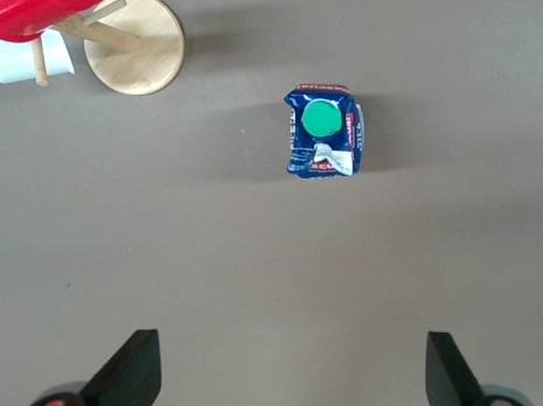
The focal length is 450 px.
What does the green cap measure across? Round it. Just about 3cm.
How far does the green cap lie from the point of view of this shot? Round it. Approximately 39cm.
